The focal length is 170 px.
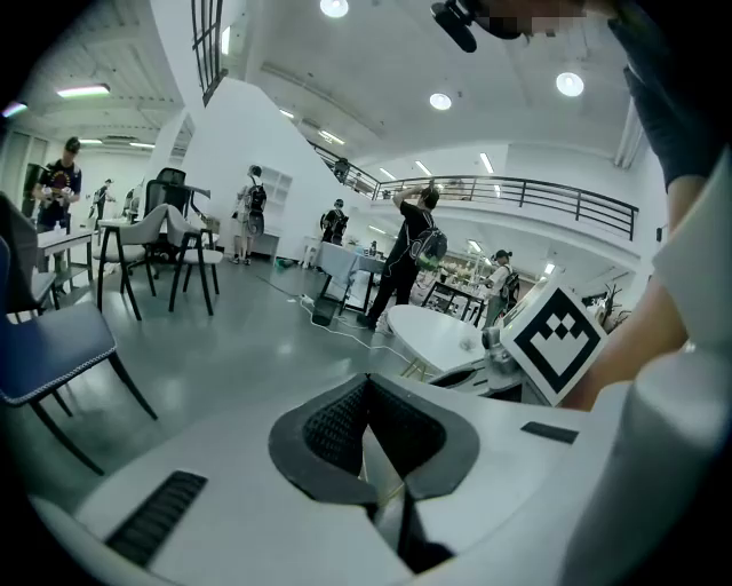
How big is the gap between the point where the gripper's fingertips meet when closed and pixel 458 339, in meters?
0.477

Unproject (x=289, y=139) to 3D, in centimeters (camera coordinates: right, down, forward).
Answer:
(-180.1, -352.9, 312.5)

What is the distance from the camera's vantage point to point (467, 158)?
560.3 cm

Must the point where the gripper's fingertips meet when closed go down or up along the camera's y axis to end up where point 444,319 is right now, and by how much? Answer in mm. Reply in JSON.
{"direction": "down", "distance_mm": 73}

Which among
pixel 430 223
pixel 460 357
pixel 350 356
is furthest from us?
pixel 430 223

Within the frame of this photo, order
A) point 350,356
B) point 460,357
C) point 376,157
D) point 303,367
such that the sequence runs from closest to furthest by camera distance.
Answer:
point 460,357 < point 303,367 < point 350,356 < point 376,157

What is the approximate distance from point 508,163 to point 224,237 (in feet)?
24.837

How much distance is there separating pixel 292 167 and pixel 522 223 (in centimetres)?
557.1

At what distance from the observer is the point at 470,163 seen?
5788mm

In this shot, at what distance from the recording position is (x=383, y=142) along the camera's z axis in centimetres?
659.4

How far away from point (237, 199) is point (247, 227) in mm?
891

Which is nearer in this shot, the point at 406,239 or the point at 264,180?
the point at 406,239

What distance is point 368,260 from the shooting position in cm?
194.1

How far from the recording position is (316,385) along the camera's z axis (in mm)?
996

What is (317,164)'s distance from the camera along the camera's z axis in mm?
3843

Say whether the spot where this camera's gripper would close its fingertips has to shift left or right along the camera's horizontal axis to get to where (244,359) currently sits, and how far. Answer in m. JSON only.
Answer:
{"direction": "left", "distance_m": 0.808}

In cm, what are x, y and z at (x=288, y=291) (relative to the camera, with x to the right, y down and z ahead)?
(-112.9, 3.7, 239.4)

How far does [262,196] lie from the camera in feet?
8.739

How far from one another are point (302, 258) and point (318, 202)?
1.582m

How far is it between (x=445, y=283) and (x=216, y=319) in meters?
2.716

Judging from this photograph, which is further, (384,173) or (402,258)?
(384,173)

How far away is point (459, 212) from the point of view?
4317 millimetres

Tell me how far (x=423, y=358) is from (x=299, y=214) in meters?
4.584

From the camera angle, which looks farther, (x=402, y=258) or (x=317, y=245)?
(x=317, y=245)

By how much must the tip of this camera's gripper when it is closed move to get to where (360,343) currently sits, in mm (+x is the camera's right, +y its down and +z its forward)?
(-64, 494, 1557)

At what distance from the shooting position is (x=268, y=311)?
64.60 inches

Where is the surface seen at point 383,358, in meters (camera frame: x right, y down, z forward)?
(0.159, 0.650, 1.533)
